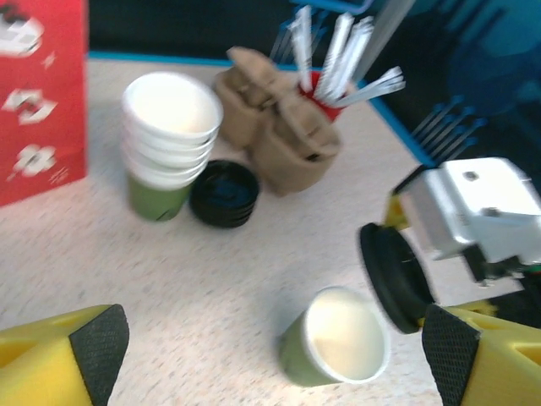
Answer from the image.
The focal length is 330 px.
How far is the cup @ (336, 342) from the closed-fingertip point along each camera axis (x right, y down, z forward)? Report x, y, z in inches, measured from the fingertips.

[2.7, 4.4, 9.8]

